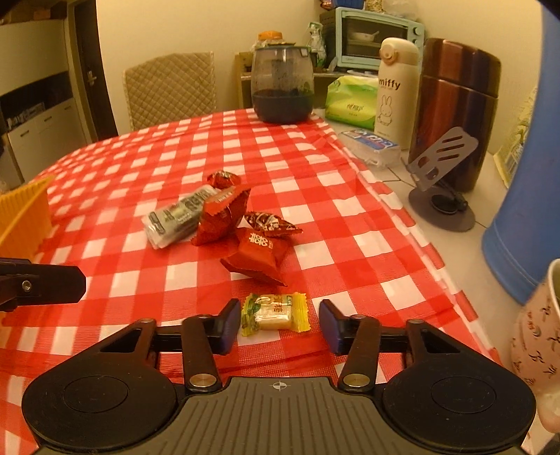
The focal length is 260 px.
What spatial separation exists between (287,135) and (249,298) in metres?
0.335

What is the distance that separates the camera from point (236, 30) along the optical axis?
0.992 meters

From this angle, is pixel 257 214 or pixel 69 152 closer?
pixel 257 214

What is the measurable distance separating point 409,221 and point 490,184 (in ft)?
0.770

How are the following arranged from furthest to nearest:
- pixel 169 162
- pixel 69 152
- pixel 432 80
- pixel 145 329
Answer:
pixel 69 152
pixel 169 162
pixel 432 80
pixel 145 329

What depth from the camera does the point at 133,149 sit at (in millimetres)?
442

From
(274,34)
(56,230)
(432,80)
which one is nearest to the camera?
(432,80)

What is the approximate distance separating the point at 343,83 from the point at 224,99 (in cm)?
96.7

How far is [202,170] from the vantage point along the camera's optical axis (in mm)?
342

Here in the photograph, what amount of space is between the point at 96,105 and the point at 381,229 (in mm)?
3525

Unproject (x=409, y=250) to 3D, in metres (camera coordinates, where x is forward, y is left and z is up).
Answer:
(0.213, -0.116, -0.007)

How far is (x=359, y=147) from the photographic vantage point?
1.104 feet

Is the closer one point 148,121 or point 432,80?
point 432,80

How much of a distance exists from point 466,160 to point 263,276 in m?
0.297

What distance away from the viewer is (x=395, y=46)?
0.280 meters

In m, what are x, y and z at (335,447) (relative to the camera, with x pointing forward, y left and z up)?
(0.037, -0.010, -0.038)

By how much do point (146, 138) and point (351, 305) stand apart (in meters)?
0.549

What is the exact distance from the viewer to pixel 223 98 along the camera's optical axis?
121.7 cm

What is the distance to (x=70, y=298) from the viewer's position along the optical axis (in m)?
0.101

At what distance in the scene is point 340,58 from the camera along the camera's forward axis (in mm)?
914

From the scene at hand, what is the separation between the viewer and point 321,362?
147 mm

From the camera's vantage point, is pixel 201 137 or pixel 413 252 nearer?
pixel 413 252

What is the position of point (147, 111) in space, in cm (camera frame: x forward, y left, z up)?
(99.7, 61.1, 60.6)
